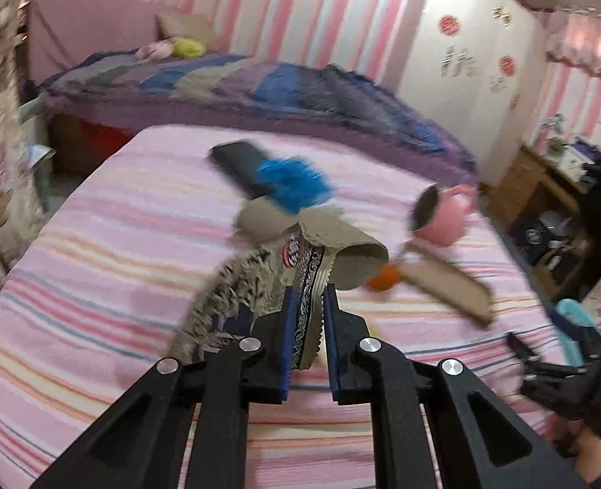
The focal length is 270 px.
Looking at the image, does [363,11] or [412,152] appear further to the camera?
[363,11]

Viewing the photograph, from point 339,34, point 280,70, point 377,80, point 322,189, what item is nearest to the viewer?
point 322,189

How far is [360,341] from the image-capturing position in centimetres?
7.8

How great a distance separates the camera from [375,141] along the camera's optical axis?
2.798 feet

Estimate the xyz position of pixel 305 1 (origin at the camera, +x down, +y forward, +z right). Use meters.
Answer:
(-2.354, 1.807, 0.026)

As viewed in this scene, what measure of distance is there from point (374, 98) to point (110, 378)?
5.113 feet

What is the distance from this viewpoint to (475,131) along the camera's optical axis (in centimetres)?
203.0

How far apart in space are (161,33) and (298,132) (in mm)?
1974

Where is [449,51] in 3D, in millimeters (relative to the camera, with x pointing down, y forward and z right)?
(-1642, 1580, 1276)

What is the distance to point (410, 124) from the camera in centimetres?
96.0

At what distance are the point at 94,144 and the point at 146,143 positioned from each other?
840 millimetres

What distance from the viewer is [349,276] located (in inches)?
6.22

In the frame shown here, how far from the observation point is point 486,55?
5.006ft

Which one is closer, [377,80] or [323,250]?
[323,250]

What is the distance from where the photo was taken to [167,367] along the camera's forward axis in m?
0.066

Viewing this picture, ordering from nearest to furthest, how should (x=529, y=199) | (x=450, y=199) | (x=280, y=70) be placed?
1. (x=450, y=199)
2. (x=280, y=70)
3. (x=529, y=199)

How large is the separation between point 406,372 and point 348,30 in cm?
293.0

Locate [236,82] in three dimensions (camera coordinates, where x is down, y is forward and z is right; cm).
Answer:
(-61.1, 86.5, -25.0)

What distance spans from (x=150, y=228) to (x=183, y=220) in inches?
1.49

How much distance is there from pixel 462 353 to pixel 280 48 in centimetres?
285.4

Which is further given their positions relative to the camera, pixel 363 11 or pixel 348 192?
pixel 363 11

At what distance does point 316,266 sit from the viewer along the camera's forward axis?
12.5 cm

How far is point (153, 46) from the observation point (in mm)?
1105
